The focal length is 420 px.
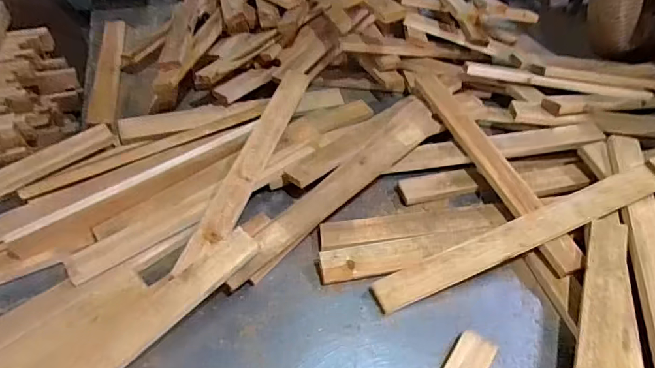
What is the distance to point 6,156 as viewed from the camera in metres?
0.888

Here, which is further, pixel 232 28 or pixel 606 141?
pixel 232 28

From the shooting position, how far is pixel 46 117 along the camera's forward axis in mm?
970

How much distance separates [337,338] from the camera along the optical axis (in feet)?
2.015

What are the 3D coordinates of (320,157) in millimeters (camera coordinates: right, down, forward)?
(-13, -50, 797)

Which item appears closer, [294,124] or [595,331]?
[595,331]

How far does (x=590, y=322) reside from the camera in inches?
23.15

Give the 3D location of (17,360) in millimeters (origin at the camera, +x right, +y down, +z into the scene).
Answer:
(-416, 237, 564)

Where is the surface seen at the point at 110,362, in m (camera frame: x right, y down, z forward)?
(-0.277, 0.228, 0.537)

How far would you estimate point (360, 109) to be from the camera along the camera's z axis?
94.7cm

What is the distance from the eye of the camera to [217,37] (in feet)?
3.492

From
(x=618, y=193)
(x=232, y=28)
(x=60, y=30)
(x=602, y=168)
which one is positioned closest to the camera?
(x=618, y=193)

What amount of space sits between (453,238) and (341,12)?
67.1cm

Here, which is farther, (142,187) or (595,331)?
(142,187)

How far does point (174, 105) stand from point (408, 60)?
58.7cm

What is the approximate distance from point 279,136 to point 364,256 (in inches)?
12.02

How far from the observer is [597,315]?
1.948 ft

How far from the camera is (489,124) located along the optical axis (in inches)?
38.97

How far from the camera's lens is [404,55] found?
1.067 m

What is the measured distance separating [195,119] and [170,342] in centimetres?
48.0

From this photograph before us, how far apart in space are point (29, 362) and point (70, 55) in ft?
6.400

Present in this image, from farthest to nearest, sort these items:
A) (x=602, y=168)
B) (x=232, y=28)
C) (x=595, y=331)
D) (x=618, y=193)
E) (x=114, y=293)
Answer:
(x=232, y=28) > (x=602, y=168) > (x=618, y=193) > (x=114, y=293) > (x=595, y=331)

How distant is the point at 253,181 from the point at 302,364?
1.052 ft
